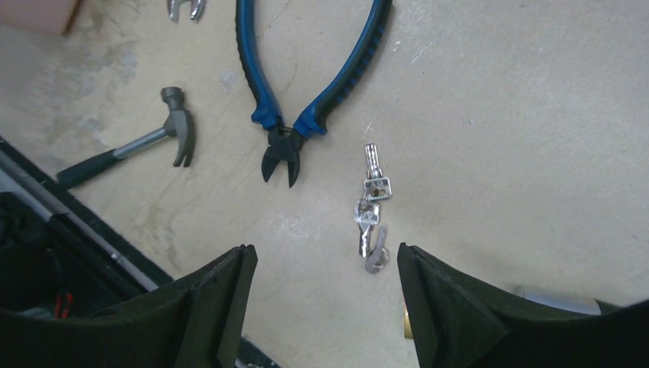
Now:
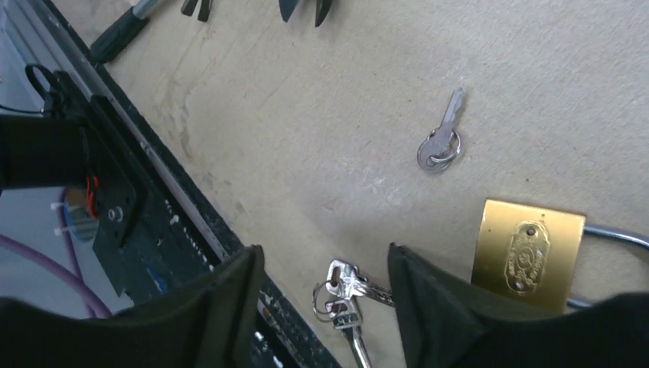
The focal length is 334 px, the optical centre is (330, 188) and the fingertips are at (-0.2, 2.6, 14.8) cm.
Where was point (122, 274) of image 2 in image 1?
out of view
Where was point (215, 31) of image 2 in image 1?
[198, 174]
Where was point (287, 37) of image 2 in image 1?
[263, 185]
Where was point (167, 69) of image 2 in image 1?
[149, 198]
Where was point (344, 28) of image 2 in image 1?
[305, 185]
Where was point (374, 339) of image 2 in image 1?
out of view
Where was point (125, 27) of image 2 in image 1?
[102, 164]
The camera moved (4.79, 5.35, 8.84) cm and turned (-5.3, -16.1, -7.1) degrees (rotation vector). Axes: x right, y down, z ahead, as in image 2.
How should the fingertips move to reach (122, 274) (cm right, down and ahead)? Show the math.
Same point in image 1: out of view, so can't triangulate
Estimated depth ≈ 30.4 cm
Right of the camera ≈ -19.3 cm
Down from the camera ≈ 7.9 cm
From the fingertips = (right, down, depth) − fingertips = (-19.3, 7.9, 30.4) − (-0.2, 2.6, 14.8) = (-19.1, 5.3, 15.6) cm
Between the fingers? no
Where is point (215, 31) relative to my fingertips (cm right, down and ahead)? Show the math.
Same point in image 1: (198, 174)
Lens distortion: small
Without the rotation = (198, 174) rotated by (5.3, 16.1, 7.1) degrees = (302, 135)
Disparity in y = 135 − 31 = 104 px
Pixels from centre = 135 − 188 = -53 px
Depth = (focal length × move down − pixels from centre × move ahead) / disparity = (334 × 5.35 − (-53) × 8.84) / 104 = (1786.9 − (-468.52)) / 104 = 2255.42 / 104 = 21.7 cm
Right of the camera ≈ -7.6 cm
Down from the camera ≈ -10.3 cm
From the fingertips = (right, down, depth) − fingertips = (-7.6, -10.3, 21.7) − (-0.2, 2.6, 14.8) = (-7.4, -12.9, 6.9) cm
Between the fingers? no
